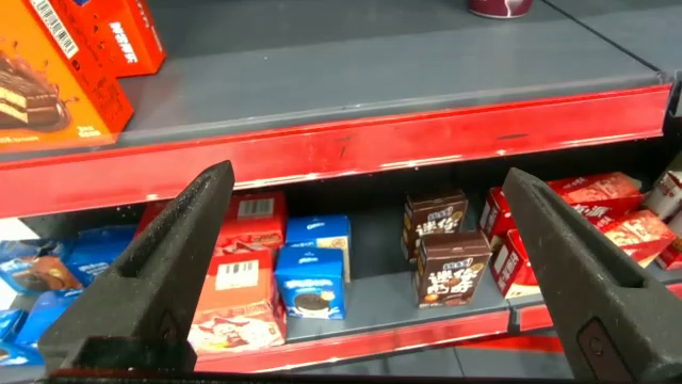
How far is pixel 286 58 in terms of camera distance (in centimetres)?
32.1

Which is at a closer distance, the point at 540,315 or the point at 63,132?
the point at 63,132

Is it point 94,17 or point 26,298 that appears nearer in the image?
point 94,17

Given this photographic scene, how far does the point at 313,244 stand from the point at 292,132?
294mm

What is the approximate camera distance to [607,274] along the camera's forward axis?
8.1cm

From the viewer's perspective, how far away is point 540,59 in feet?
0.96

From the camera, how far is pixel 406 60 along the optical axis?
308 mm

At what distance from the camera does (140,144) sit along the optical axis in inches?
9.85

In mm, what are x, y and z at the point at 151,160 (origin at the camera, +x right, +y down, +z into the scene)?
(-137, -26, 256)

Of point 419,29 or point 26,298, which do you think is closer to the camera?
point 419,29

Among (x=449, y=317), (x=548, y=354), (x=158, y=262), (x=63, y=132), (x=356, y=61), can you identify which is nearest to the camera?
(x=158, y=262)

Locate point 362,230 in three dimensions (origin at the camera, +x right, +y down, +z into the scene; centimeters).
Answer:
(4.7, 6.6, 67.0)

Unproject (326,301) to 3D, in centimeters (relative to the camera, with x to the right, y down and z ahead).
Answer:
(-1.8, 15.7, 52.4)

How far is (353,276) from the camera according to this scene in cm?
61.2

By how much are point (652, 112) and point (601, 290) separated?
0.27m

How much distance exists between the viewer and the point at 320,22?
370 mm

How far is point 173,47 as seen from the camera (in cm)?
35.1

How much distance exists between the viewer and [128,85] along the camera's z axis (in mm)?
305

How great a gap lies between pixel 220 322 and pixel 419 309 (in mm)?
311

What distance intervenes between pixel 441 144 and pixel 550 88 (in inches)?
3.67

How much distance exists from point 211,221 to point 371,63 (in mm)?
246

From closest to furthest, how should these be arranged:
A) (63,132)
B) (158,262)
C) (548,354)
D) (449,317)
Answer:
(158,262), (63,132), (449,317), (548,354)

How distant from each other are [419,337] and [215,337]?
31.8 centimetres
